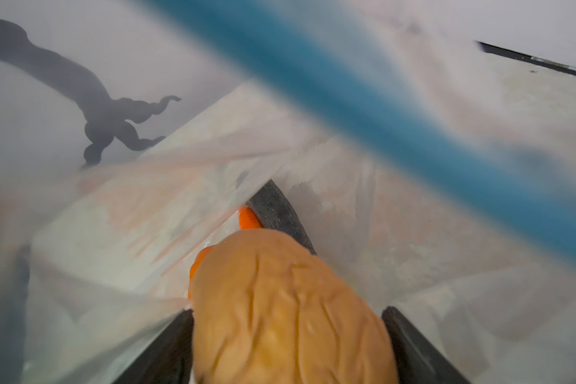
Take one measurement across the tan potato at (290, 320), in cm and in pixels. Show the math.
Real size ≈ 6.0 cm
Opposite edges: (194, 320), (381, 320)
Size in pixels = 381 − 194 = 187 px
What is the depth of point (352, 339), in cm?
7.0
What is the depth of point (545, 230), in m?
0.22
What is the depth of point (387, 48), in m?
0.42
